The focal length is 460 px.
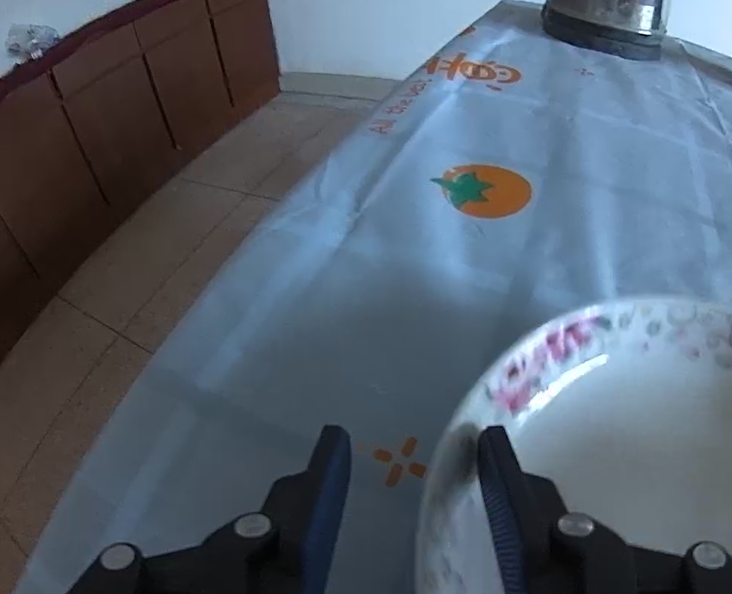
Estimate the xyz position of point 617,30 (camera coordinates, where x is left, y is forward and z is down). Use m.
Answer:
(-0.281, 0.406, -0.318)

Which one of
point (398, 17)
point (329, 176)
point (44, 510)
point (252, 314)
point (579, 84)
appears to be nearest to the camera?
point (252, 314)

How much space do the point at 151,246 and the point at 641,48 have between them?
1624mm

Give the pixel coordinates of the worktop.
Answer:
[573,231]

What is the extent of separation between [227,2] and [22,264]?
1.415 metres

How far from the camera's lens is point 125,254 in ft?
5.167

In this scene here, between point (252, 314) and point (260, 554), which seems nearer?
point (260, 554)

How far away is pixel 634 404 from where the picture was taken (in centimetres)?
14.1

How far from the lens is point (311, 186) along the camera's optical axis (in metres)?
0.265

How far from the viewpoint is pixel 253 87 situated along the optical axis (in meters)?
2.144

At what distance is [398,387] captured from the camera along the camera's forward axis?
0.172 metres

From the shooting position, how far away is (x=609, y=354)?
145 millimetres

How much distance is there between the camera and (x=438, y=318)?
0.192 meters

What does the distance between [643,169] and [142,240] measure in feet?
5.632

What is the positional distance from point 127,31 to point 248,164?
79.7 cm

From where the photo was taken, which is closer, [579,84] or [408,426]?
[408,426]

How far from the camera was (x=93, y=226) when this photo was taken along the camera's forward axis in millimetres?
1579

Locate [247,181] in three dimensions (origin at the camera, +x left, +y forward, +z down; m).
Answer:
(0.481, 1.769, -0.465)
